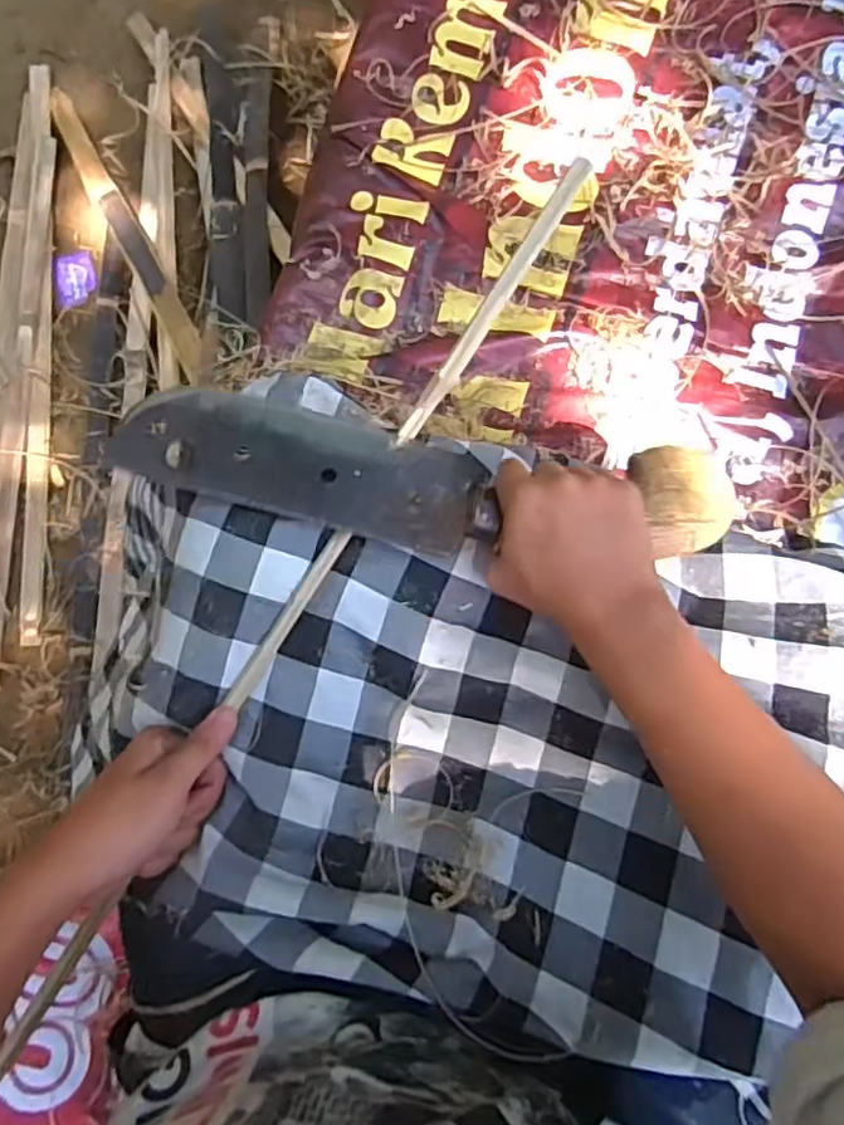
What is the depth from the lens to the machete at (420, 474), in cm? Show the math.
Edge pixels: (112, 437), (727, 527)
Physical size across the view ≈ 37.9 cm
Apparent size = √((727 - 112)² + (527 - 437)²) = 622 px
Focal length ≈ 740 px
Depth = focal length × physical size / apparent size = 740 × 37.9 / 622 = 45.1 cm
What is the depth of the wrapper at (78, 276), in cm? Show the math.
Edge pixels: (76, 250), (76, 308)
Physical size across the view ≈ 8.9 cm
Apparent size = 308 - 250 = 58 px
Depth = focal length × physical size / apparent size = 740 × 8.9 / 58 = 113.6 cm
